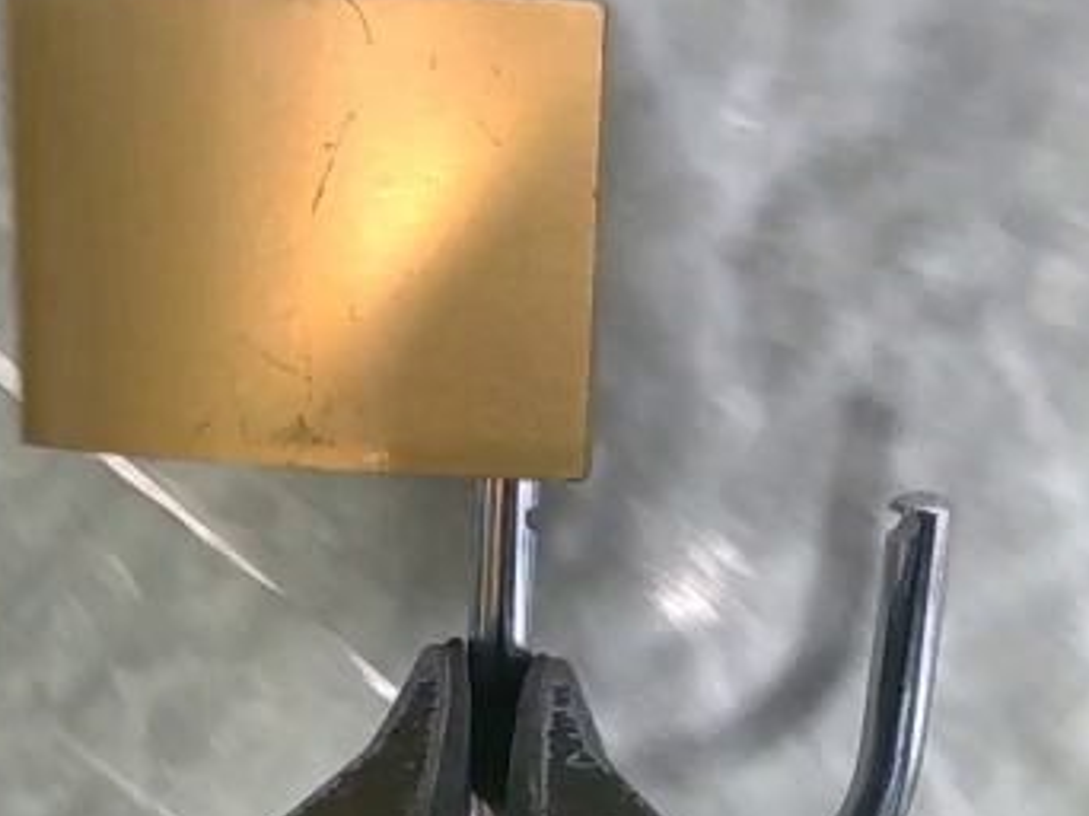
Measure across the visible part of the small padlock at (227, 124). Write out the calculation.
Real span ≈ 6.5 cm
Opposite edges: (14, 118), (596, 137)
Span in the image = √((596 − 14)² + (137 − 118)²) = 582 px
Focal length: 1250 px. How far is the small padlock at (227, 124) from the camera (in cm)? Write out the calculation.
Distance = focal length × real span ÷ span in the image = 1250 × 6.5 ÷ 582 = 14.0 cm
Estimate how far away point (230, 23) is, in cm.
12.8
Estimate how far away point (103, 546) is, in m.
0.162
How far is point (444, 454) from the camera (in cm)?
13.5
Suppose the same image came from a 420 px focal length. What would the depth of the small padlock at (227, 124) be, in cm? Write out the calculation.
Distance = focal length × real span ÷ span in the image = 420 × 6.5 ÷ 582 = 4.7 cm
